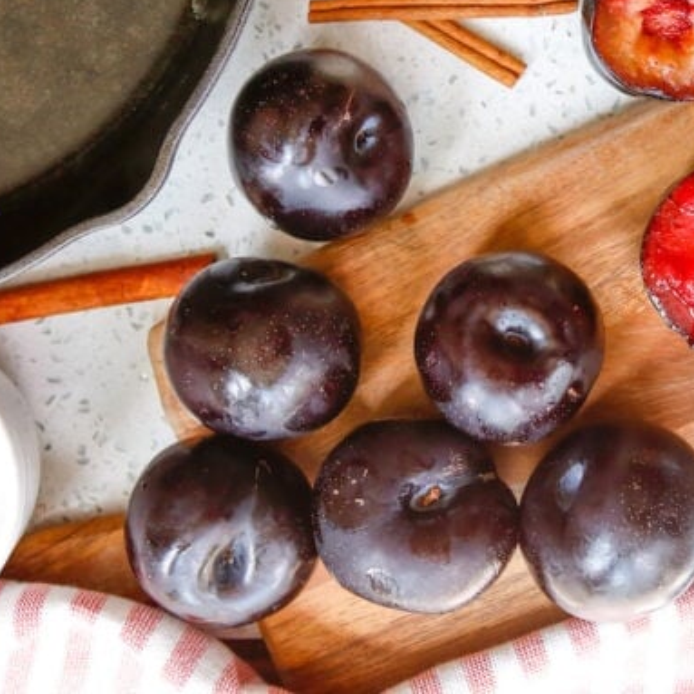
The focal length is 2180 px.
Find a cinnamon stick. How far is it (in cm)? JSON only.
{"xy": [444, 4], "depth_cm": 66.0}
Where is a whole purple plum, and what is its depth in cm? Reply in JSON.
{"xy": [321, 144], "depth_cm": 61.8}
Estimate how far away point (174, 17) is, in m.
0.632
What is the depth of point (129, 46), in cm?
63.2
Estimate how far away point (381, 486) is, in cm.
62.2
